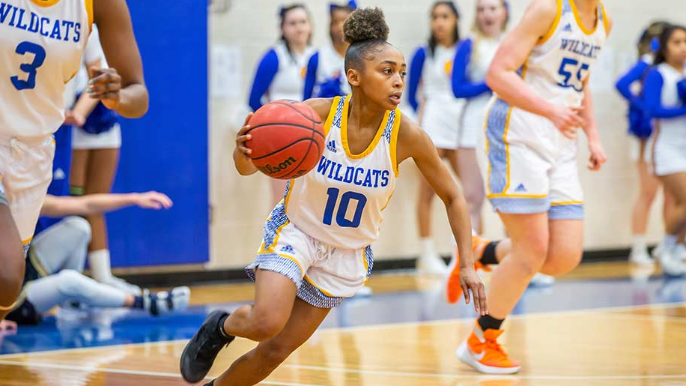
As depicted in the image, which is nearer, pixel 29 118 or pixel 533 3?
pixel 29 118

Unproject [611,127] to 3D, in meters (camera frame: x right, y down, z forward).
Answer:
(2.64, -0.65, 22.50)

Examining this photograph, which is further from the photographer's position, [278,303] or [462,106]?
[462,106]

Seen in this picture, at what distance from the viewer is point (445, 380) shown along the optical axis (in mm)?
9714

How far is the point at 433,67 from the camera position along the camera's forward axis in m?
19.2

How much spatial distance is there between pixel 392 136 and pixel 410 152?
0.36 feet

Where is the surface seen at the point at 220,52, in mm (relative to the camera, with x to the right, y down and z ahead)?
(-990, -1133, 18525)

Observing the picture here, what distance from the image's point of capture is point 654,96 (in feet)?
61.5

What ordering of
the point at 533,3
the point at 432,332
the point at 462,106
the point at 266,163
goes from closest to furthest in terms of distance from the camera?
the point at 266,163 < the point at 533,3 < the point at 432,332 < the point at 462,106

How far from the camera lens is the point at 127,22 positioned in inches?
311

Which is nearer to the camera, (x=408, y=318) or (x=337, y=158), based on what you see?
(x=337, y=158)

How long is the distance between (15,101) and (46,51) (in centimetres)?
19

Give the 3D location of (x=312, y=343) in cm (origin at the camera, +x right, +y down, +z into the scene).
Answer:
(-16, 79, 1195)

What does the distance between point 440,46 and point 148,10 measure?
321 cm

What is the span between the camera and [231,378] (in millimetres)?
7567

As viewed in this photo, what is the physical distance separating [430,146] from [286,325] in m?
0.83

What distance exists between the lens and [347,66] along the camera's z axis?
7.97 metres

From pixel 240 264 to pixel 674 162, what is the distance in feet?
12.1

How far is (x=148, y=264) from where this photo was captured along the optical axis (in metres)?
17.3

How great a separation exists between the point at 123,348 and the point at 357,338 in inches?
54.1

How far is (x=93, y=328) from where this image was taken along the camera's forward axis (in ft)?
43.4

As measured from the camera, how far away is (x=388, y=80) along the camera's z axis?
25.4 ft

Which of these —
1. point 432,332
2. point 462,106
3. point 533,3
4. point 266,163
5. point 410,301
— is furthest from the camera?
point 462,106
